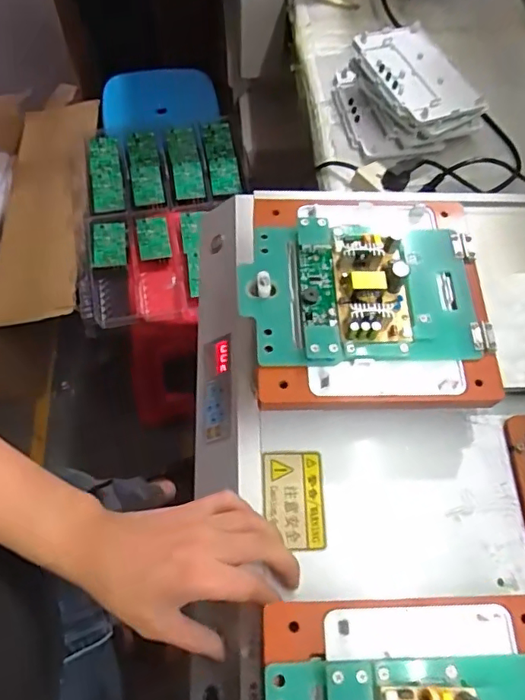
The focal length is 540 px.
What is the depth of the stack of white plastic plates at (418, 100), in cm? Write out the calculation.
Endpoints: (332, 99), (484, 100)
True size ≈ 23.0 cm
Size in the image = √((484 - 332)² + (100 - 99)²) = 152 px
Distance from the camera = focal length · true size / size in the image = 540 · 23.0 / 152 = 81.7 cm
